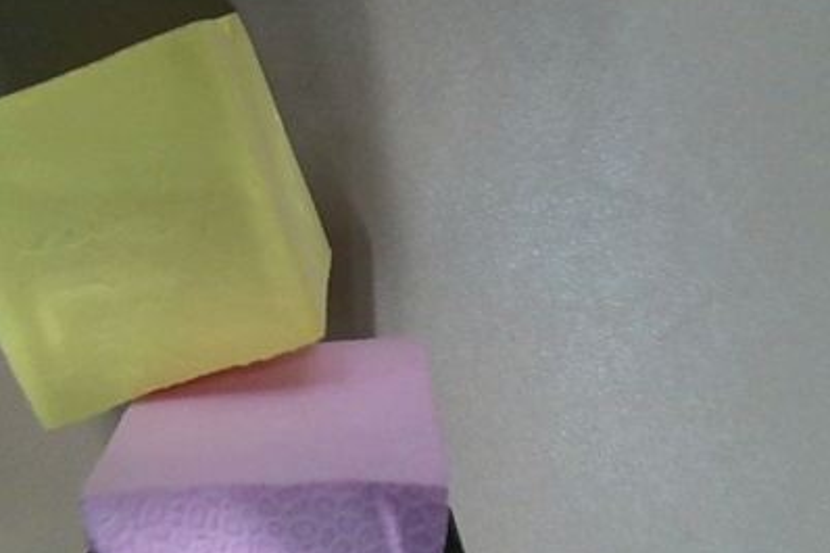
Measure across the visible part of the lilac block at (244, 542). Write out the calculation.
Real size: about 5.5 cm
Edge pixels: (93, 545), (443, 540)
Apparent size = sqrt((443 - 93)^2 + (545 - 540)^2) = 350 px
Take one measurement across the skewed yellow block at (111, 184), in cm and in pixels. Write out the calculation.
Real size: about 5.8 cm
Edge pixels: (69, 73), (185, 379)
Apparent size = sqrt((185 - 69)^2 + (379 - 73)^2) = 327 px
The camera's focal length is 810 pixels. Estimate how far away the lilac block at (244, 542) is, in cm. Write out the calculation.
Distance from the camera = focal length * real size / apparent size = 810 * 5.5 / 350 = 12.7 cm
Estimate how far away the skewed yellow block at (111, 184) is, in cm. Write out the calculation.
Distance from the camera = focal length * real size / apparent size = 810 * 5.8 / 327 = 14.4 cm
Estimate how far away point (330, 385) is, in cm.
15.8
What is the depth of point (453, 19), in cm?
19.0
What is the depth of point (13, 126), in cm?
13.8
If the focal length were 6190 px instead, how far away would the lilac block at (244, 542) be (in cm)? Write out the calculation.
Distance from the camera = focal length * real size / apparent size = 6190 * 5.5 / 350 = 97.3 cm
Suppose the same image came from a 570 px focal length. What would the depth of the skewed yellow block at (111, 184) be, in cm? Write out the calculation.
Distance from the camera = focal length * real size / apparent size = 570 * 5.8 / 327 = 10.1 cm
